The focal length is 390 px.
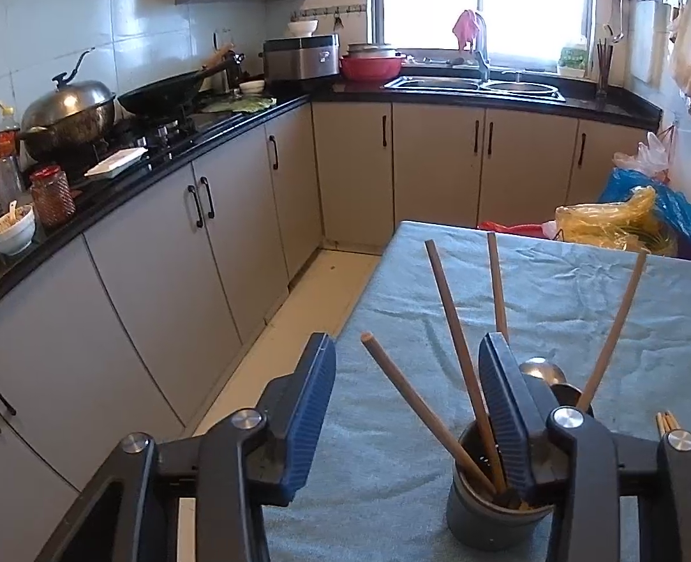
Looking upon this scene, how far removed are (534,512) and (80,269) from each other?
87.5 cm

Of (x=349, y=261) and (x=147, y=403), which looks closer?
(x=147, y=403)

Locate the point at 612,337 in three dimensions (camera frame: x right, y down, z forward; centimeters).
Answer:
(14.6, 3.5, 17.9)

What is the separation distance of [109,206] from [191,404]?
67.3cm

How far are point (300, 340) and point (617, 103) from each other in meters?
1.670

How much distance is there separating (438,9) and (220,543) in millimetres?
2252

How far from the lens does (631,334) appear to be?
0.398m

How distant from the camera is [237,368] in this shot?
1.390 m

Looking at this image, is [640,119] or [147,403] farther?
[640,119]

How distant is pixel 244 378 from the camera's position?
4.447 ft

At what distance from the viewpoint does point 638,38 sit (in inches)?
43.02

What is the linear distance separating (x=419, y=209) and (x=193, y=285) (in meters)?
1.027

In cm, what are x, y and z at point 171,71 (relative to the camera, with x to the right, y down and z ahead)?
(-79.7, -86.9, 140.8)

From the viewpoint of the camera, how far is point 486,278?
525 millimetres

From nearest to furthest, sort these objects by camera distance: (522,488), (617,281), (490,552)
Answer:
(522,488) < (490,552) < (617,281)

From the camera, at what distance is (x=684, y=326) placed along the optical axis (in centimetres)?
38.5

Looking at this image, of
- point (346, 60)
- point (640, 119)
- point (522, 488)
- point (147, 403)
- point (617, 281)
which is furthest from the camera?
point (346, 60)

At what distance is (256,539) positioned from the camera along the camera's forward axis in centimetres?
5.6

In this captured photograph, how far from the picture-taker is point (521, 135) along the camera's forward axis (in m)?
1.318

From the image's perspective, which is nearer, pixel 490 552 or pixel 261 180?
pixel 490 552

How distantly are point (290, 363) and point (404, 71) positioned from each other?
1512mm

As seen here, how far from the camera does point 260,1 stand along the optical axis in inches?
69.82

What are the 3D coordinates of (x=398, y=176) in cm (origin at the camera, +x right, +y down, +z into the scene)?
(22.2, -44.6, 162.5)
